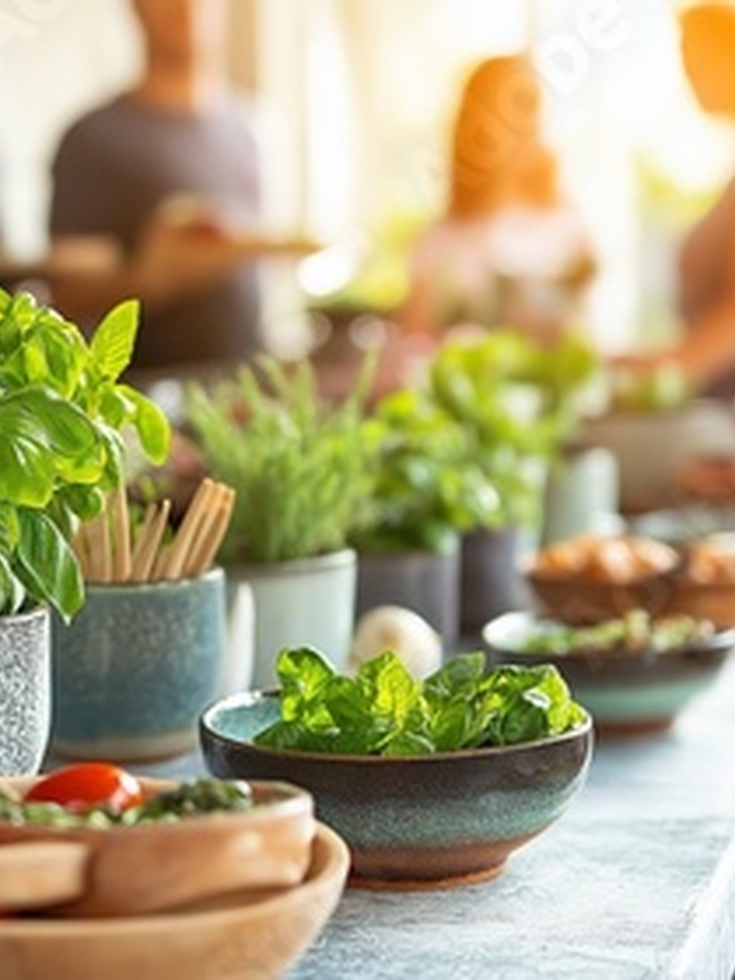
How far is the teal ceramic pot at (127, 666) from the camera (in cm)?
155.0
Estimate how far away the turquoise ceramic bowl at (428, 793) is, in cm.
124.6
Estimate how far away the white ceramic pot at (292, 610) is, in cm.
170.6
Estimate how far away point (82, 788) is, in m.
1.038
